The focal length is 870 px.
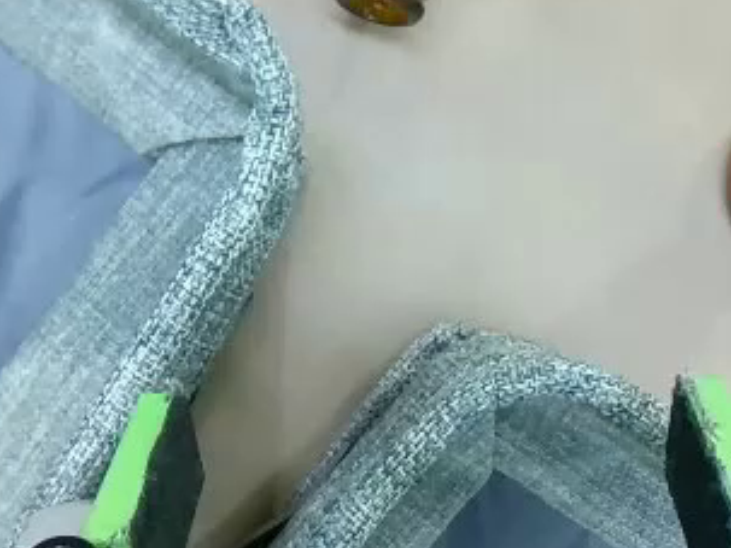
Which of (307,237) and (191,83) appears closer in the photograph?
(191,83)

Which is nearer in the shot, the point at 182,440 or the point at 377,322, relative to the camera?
the point at 182,440

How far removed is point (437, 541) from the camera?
0.802 feet

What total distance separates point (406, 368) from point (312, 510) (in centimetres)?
8.6

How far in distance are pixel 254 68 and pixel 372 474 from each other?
0.080 meters

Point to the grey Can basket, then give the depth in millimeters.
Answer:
[457, 401], 164 millimeters

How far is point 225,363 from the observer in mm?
251

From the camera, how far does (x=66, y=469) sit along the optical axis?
163 mm

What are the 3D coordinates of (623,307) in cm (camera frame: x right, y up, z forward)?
(7.9, -1.1, 26.3)

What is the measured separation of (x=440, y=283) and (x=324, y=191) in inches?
1.71

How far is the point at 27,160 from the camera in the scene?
240 mm

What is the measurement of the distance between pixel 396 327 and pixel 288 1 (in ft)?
0.337

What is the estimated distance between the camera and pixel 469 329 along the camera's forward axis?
25.5 cm

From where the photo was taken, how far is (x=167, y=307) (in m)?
0.163

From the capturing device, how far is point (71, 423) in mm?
209

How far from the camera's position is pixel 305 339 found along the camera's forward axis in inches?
9.99

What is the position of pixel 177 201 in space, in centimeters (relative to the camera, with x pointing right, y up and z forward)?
(-4.8, 1.8, 21.8)

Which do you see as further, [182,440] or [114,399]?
[114,399]
